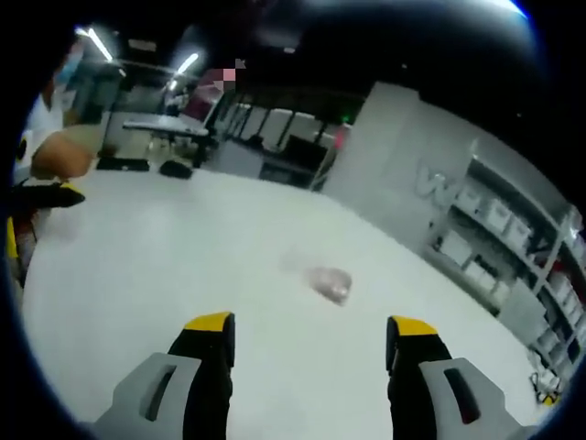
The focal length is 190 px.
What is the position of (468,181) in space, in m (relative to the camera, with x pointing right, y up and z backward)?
(2.135, 0.602, -1.816)

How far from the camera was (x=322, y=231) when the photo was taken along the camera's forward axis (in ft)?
1.796

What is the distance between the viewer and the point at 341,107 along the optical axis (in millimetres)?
3056

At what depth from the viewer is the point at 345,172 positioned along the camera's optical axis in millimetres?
2796

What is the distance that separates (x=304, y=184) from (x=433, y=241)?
1.976 metres

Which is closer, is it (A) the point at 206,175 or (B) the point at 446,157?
(A) the point at 206,175

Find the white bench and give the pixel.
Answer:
[137, 302]

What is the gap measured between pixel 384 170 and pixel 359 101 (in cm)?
151.2

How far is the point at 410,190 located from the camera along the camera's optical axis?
2397 mm

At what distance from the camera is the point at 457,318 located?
0.394m

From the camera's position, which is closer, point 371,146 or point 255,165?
point 255,165

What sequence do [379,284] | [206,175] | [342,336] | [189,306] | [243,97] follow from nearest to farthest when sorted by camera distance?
[189,306] → [342,336] → [379,284] → [206,175] → [243,97]

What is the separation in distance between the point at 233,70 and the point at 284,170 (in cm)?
203.9

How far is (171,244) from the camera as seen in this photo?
22.4 centimetres

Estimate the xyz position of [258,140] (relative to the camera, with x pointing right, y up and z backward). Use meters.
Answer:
(-0.637, 1.200, -2.461)

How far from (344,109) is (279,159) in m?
1.796

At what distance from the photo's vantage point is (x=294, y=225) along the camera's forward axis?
19.48 inches

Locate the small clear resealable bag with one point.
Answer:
(325, 280)

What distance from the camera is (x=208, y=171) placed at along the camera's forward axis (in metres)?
0.581
